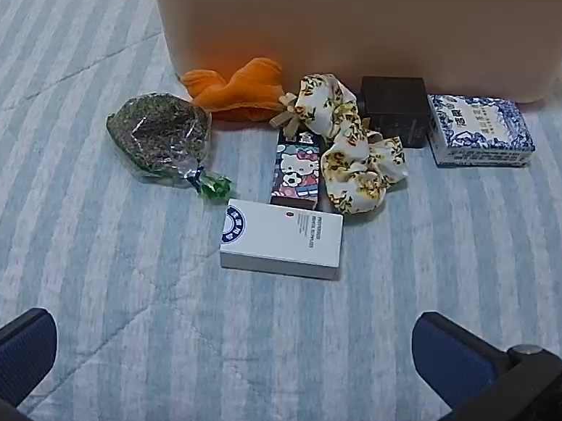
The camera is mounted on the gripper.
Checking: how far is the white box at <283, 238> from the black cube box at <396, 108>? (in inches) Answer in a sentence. The distance separating the white box at <283, 238> and the black cube box at <396, 108> is roughly 4.3 in.
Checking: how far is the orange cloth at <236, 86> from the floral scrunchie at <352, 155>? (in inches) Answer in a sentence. The distance separating the orange cloth at <236, 86> and the floral scrunchie at <352, 155> is roughly 3.2 in.
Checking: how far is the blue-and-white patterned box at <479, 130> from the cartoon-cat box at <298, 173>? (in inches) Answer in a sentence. The distance separating the blue-and-white patterned box at <479, 130> and the cartoon-cat box at <298, 173> is roughly 4.7 in.
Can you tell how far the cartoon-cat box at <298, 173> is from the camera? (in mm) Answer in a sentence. The distance from the camera to the cartoon-cat box at <298, 173> is 286 mm.
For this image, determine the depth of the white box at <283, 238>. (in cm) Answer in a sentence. The white box at <283, 238> is at a depth of 27.1 cm.
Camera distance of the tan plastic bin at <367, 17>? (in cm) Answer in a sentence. The tan plastic bin at <367, 17> lies at roughly 29.4 cm from the camera.
